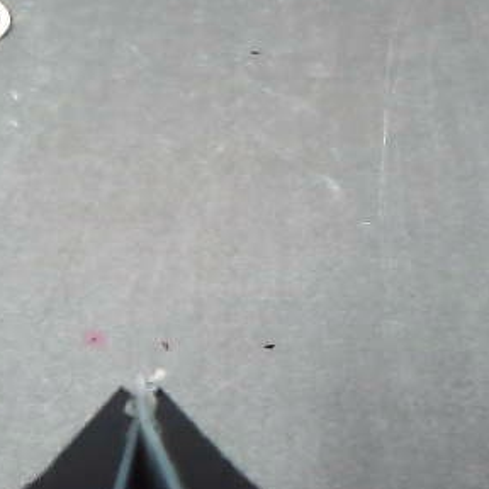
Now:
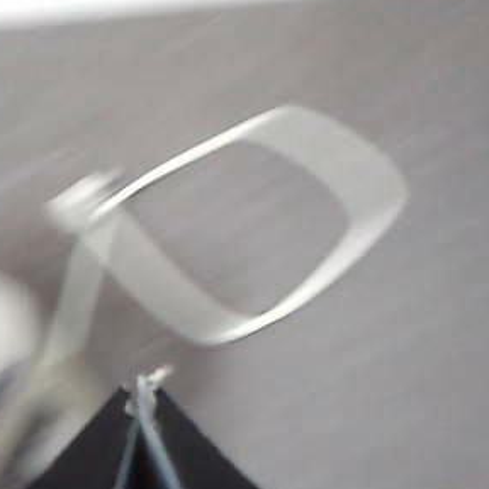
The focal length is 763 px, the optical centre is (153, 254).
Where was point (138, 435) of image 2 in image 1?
on the gripper
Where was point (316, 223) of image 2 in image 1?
out of view
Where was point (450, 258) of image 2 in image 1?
[55, 64]
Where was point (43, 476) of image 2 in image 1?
on the gripper
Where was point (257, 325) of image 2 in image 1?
out of view
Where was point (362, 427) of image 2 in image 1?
out of view
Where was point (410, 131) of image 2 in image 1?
out of view
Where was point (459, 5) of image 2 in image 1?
out of view
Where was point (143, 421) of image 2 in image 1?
on the gripper
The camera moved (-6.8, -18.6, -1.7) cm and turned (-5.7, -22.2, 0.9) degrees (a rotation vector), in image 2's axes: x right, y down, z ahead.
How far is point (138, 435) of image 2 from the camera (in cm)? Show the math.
Match in image 1: it moves with the camera, so can't triangulate
Estimated depth ≈ 11.0 cm
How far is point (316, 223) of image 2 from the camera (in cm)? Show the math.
Match in image 1: out of view, so can't triangulate
Estimated depth ≈ 56.6 cm
